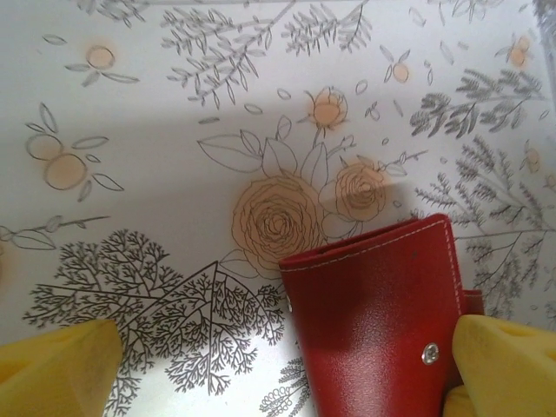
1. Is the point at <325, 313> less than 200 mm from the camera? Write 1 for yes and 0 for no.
1
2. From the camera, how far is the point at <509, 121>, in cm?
The depth is 19.1 cm.
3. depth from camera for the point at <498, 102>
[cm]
Approximately 18.9 cm.
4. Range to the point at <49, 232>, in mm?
Close to 109 mm.
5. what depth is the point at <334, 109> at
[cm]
Somewhere near 15.1 cm.
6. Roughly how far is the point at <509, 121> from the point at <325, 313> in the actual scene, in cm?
Roughly 16.0 cm in a straight line.
